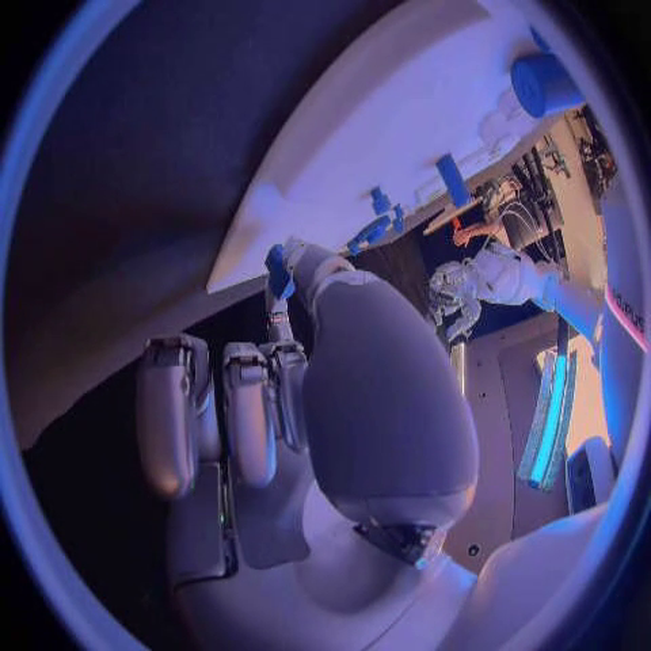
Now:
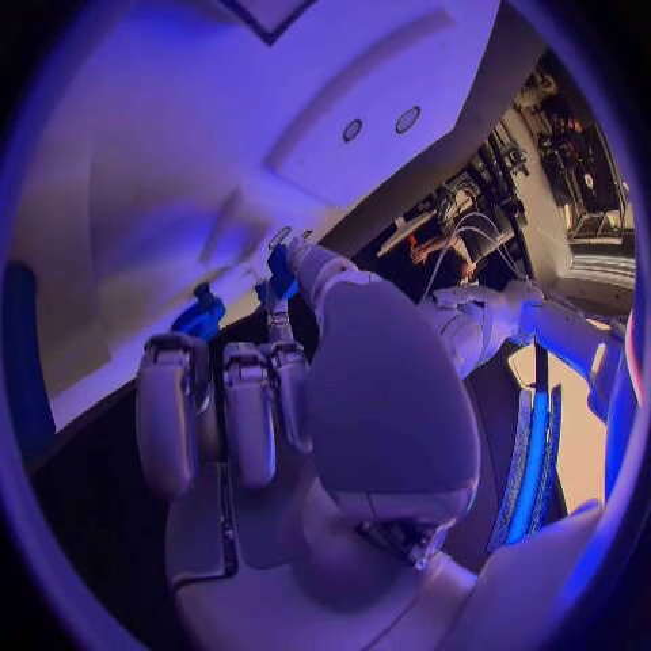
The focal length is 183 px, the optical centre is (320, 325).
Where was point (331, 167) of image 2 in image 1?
[465, 170]
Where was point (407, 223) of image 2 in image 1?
[455, 206]
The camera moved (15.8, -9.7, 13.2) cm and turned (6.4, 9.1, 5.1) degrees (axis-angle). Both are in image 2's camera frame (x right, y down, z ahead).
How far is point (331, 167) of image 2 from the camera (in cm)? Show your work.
In image 1: (465, 170)
Lens distortion: too large to triangulate
Depth by eye ~ 10.1 cm
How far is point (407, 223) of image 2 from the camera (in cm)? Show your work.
In image 1: (455, 206)
Lens distortion: too large to triangulate
Depth by eye ~ 127.8 cm
